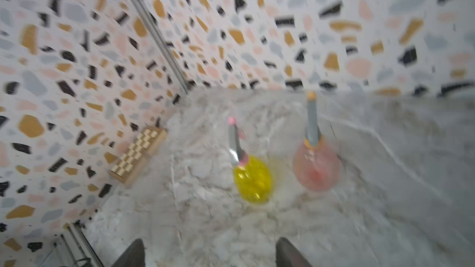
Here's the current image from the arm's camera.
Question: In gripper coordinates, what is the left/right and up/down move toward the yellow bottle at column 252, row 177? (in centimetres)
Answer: right by 8 centimetres and down by 15 centimetres

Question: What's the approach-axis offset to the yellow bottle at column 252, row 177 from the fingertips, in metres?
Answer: approximately 0.26 metres

